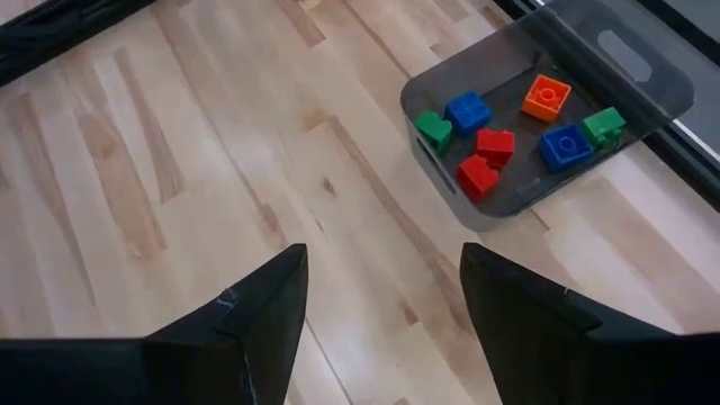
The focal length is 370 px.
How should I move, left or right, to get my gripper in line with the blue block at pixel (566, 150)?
That's right.
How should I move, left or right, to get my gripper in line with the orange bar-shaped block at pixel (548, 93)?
That's right.
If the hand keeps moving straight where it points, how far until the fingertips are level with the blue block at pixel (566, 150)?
Approximately 22.5 cm.
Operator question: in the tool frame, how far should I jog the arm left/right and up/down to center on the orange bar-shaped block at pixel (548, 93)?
Go 17.0 cm to the right and 3.0 cm up.
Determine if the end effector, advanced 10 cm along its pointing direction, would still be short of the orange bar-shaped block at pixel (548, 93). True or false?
true
